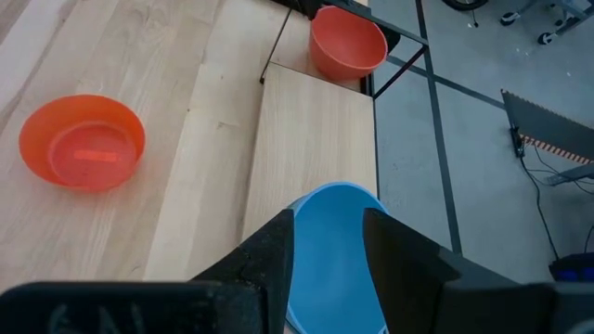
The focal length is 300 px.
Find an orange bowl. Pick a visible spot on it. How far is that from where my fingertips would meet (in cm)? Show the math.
Where the fingertips would meet: pixel (327, 220), depth ≈ 10.9 cm
Orange bowl: pixel (81, 138), depth ≈ 37.2 cm
Forward = object depth - fingertip depth = 37.2 - 10.9 = 26.3 cm
Right of the fingertips ≈ -28.3 cm
Down from the fingertips ≈ -5.7 cm
Straight-line distance = sqrt(forward^2 + right^2 + down^2) = sqrt(26.3^2 + (-28.3)^2 + (-5.7)^2) = 39.1 cm
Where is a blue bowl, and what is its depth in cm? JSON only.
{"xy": [332, 297], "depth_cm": 32.9}
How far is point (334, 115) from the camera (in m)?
0.488
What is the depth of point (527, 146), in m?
2.285
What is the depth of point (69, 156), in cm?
36.0
